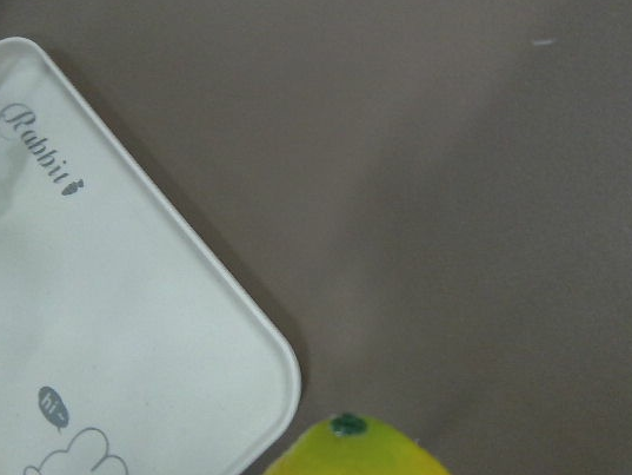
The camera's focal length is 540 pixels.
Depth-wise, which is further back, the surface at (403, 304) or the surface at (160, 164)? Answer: surface at (160, 164)
